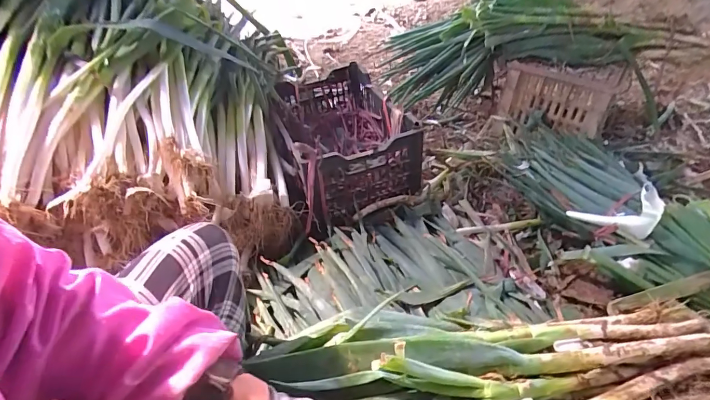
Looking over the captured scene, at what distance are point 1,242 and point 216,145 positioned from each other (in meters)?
0.954

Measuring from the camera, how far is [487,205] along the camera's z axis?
1107mm

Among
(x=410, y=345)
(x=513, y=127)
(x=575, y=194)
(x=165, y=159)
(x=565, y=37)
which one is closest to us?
(x=410, y=345)

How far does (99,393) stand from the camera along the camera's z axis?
0.294 meters

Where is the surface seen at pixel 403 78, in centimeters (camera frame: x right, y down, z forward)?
(18.8, -47.2, 157.0)

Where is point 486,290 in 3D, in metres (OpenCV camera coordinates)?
(0.279, 0.192, 0.859)

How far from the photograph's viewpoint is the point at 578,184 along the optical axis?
1076 millimetres

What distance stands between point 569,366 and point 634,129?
121.4 centimetres

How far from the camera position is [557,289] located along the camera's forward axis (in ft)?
3.345

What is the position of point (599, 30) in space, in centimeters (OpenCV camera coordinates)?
(72.3, -50.0, 119.9)

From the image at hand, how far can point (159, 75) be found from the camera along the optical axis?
95.1 centimetres

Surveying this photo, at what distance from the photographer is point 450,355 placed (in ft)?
1.935

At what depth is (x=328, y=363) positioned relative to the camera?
1.847ft

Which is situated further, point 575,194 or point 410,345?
point 575,194

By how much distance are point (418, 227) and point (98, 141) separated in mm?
749

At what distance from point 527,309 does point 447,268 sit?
0.600 ft

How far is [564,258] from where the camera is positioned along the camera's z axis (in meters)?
1.013

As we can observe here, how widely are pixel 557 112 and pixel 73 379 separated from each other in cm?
135.5

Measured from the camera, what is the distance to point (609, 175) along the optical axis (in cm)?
107.8

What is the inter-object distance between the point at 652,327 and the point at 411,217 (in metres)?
0.543

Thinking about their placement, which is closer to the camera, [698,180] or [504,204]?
[504,204]

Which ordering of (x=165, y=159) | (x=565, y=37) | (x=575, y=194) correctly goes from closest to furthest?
(x=165, y=159)
(x=575, y=194)
(x=565, y=37)

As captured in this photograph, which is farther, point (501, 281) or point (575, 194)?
point (575, 194)
